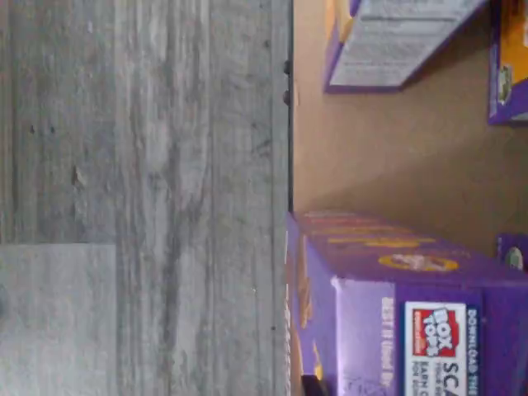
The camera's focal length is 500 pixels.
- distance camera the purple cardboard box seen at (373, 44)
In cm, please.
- 22.1cm
